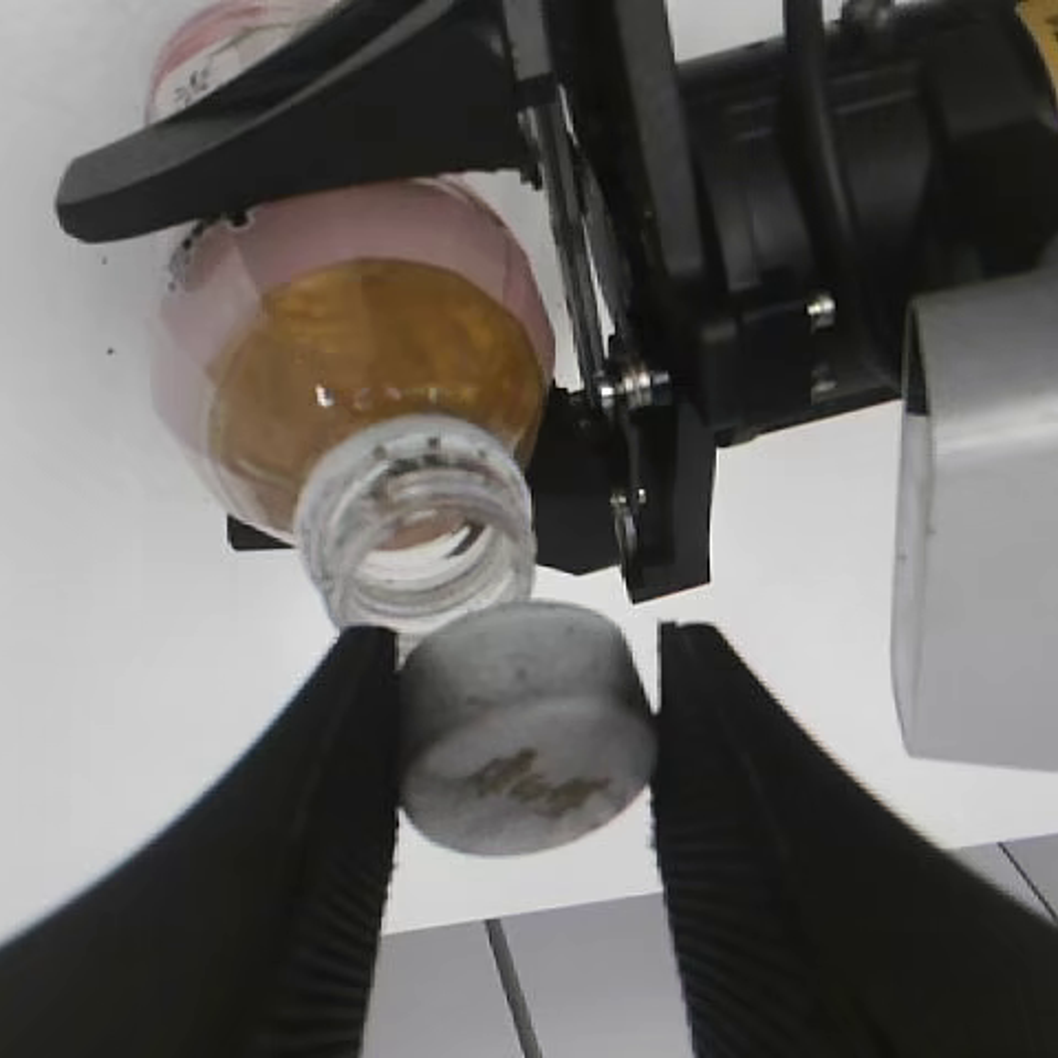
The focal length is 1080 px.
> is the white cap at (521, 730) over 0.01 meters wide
yes
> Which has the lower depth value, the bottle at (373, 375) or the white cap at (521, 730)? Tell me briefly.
Pretty sure it's the white cap.
